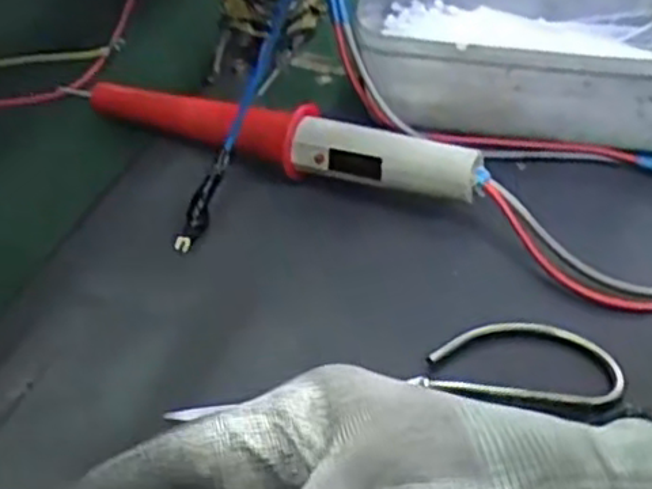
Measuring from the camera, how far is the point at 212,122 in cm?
54.1

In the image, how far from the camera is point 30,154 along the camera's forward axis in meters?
0.539

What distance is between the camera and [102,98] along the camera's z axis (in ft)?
1.866

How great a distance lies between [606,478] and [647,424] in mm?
30

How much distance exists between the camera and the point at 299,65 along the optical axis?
2.024 feet

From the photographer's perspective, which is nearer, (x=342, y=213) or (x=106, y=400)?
(x=106, y=400)

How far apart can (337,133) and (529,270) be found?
0.129m

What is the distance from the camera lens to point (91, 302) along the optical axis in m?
0.452

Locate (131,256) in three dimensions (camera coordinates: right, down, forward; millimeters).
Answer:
(-104, 6, 475)

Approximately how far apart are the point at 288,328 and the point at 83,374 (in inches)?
4.10

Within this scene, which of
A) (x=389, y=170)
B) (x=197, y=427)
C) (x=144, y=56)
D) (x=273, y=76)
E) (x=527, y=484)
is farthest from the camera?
(x=144, y=56)

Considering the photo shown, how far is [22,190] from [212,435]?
321mm

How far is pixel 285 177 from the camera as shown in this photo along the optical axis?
513 mm

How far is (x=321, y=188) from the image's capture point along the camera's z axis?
508 millimetres

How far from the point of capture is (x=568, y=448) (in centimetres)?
23.3

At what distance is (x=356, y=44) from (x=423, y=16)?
0.145 metres

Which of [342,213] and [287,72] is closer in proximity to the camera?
[342,213]

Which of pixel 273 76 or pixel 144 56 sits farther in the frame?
pixel 144 56

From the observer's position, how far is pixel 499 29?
653 millimetres

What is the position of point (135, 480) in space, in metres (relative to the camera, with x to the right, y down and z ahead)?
(-0.051, 0.063, 0.238)

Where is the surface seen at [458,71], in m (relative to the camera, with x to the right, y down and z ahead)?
(0.077, -0.101, 0.515)

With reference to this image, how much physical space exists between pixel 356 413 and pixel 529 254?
25.4 centimetres

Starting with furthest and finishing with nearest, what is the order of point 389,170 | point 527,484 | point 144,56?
point 144,56, point 389,170, point 527,484
